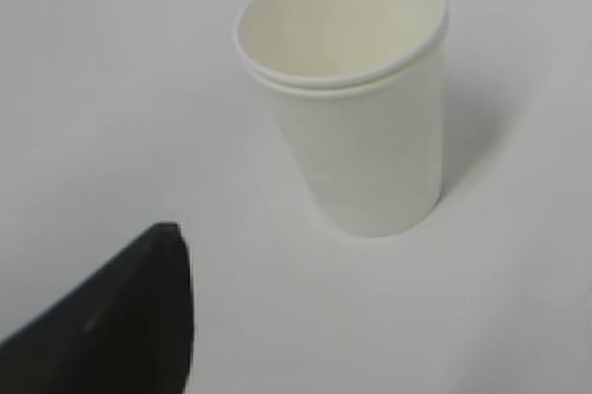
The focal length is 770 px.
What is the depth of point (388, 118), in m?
0.26
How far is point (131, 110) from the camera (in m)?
0.39
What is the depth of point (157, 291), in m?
0.10
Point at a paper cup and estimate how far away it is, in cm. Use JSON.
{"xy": [341, 38], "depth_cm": 30.3}
